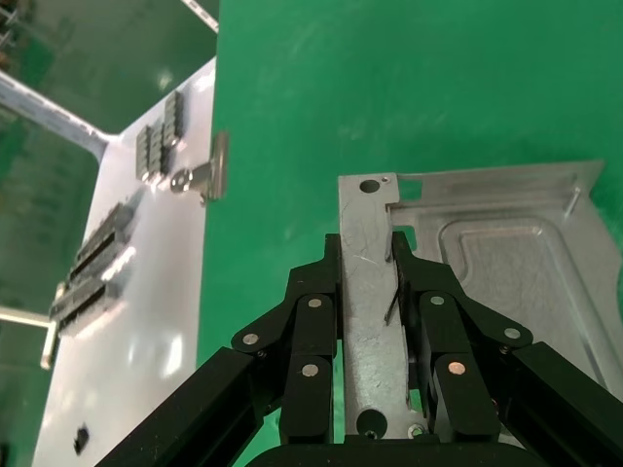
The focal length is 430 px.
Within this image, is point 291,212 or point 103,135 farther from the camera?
point 103,135

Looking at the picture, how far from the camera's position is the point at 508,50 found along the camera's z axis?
0.282 meters

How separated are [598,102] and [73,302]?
28.87 inches

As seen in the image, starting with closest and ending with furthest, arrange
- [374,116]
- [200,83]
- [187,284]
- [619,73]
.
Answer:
[619,73]
[374,116]
[187,284]
[200,83]

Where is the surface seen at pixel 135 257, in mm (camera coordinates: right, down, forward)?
(-259, 36, 643)

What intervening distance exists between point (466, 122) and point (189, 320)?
38.9 cm

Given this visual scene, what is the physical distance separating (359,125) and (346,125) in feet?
0.040

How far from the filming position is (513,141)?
0.255m

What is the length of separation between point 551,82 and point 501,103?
0.102 ft

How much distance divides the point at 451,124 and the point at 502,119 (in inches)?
1.33

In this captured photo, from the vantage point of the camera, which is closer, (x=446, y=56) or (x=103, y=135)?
(x=446, y=56)

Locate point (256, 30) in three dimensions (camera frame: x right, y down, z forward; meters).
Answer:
(-0.059, -0.222, 0.468)

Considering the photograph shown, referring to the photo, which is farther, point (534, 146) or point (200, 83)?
point (200, 83)

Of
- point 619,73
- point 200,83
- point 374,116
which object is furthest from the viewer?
point 200,83

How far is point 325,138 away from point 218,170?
11.2 centimetres

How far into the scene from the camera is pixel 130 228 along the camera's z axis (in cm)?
69.1

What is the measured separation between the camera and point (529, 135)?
25.2 centimetres

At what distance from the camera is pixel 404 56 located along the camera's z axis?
333mm

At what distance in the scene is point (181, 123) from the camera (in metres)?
0.716

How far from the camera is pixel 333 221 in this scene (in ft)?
1.001

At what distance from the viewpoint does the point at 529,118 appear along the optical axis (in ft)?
0.840

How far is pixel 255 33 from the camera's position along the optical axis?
467mm

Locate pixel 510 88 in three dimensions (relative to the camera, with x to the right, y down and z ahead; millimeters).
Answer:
(131, -96, 271)
